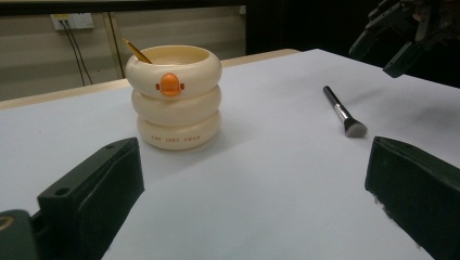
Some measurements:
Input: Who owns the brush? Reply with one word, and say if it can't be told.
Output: Unknown
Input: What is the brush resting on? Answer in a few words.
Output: On the white tabletop.
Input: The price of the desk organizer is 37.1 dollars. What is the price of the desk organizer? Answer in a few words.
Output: 37.1 dollars
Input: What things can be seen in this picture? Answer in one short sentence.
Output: A cream ringed container with a duck-like face, a brush, a white table, a wall socket with cables, and dark gripper parts.
Input: If I'm looking through this camera, how far away is the brush seen at (343, 111)? A rough figure will do. Spell it out.
Output: Thirty-four centimetres.
Input: Width of the cup seen at (175, 100) please. A rough figure will do. Spell it out.
Output: Ten centimetres.
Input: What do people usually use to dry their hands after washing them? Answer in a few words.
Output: A towel
